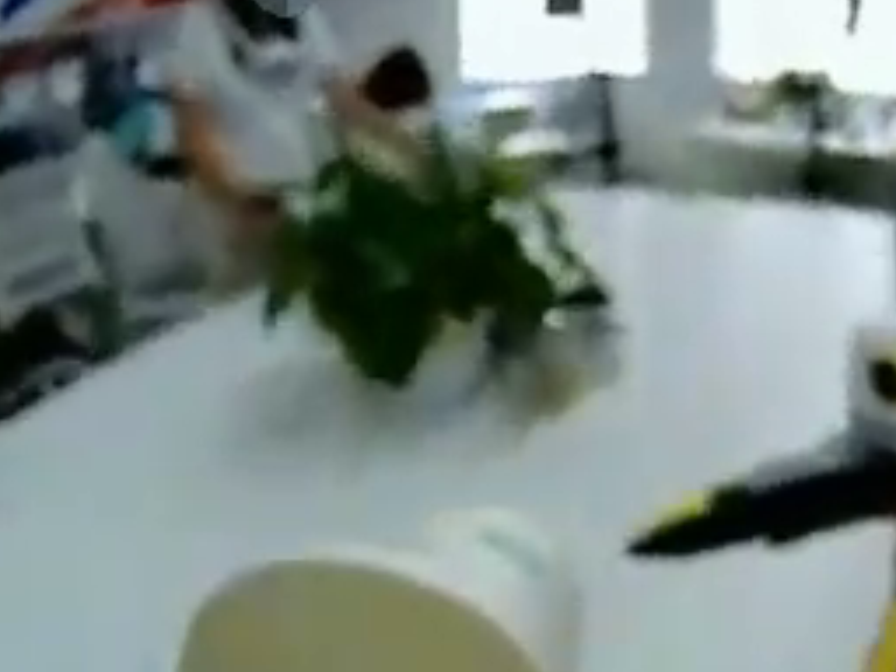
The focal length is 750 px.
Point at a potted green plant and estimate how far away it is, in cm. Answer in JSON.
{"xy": [446, 243], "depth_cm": 80.9}
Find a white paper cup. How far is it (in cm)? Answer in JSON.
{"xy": [337, 652], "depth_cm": 10.2}
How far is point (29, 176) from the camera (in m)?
2.269
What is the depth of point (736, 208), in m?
1.861
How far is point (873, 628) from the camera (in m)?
0.556
